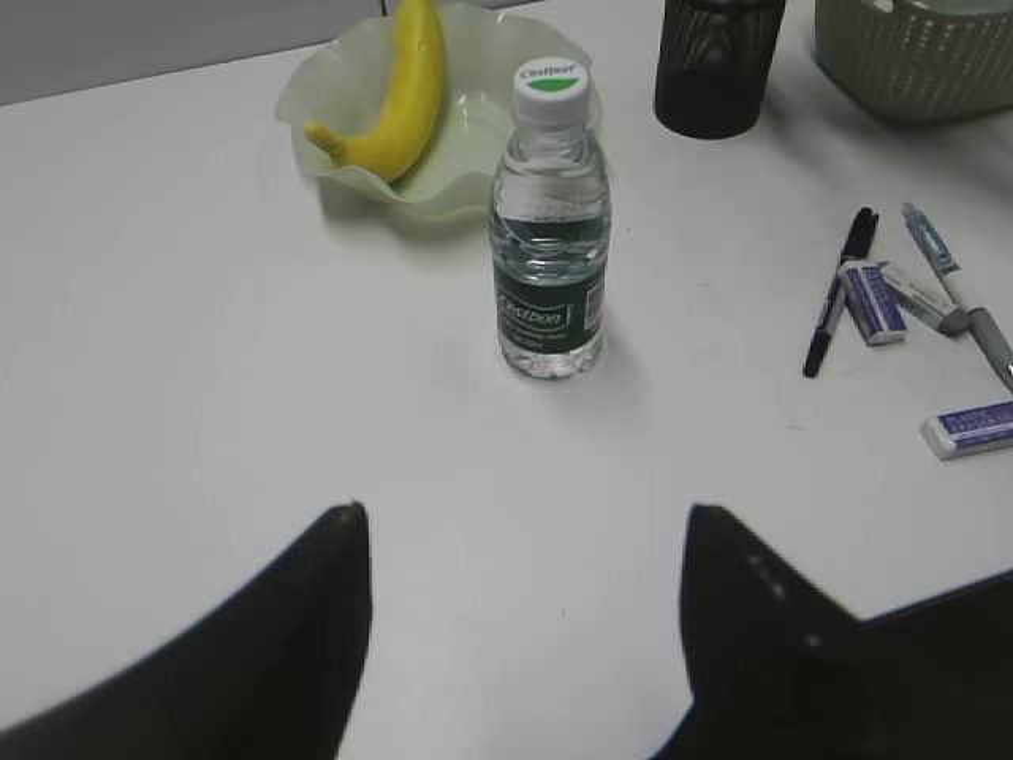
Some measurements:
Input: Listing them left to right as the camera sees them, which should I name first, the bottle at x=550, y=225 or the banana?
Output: The banana
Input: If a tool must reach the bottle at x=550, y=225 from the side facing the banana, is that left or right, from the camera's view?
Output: Left
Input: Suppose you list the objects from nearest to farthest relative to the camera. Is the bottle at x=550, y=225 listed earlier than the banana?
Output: Yes
